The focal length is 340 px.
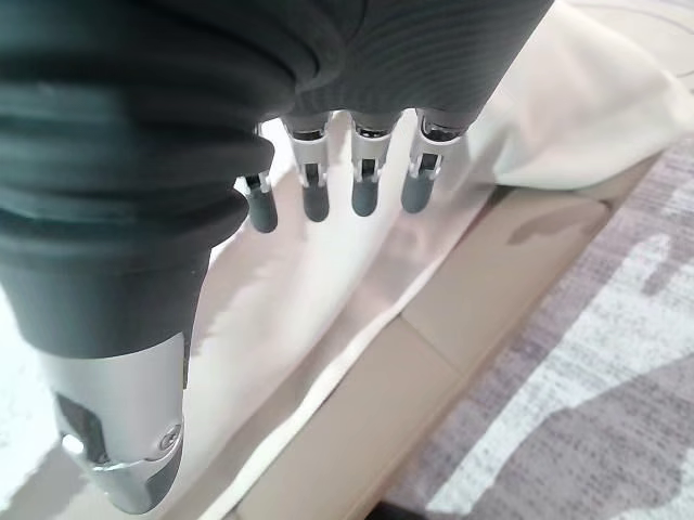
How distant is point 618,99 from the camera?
291 mm

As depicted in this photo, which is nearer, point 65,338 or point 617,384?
point 65,338

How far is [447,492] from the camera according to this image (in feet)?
1.228

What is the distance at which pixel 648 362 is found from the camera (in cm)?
36.0

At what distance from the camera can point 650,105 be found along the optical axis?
0.292 metres

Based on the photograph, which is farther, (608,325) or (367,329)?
(608,325)

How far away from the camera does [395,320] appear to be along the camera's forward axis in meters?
0.287

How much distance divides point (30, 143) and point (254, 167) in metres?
0.033

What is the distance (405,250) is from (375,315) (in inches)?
2.35

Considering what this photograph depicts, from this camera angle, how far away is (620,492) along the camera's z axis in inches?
12.83

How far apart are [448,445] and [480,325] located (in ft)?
0.638

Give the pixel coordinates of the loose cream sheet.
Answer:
[358, 272]

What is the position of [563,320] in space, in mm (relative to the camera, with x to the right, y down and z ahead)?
(276, 52, 407)

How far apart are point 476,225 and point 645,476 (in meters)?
0.294

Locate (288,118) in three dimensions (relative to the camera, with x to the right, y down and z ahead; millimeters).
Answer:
(-15, -57, 124)

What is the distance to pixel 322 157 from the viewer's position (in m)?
0.150

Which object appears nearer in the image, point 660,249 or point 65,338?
point 65,338

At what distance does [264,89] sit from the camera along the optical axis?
0.058m
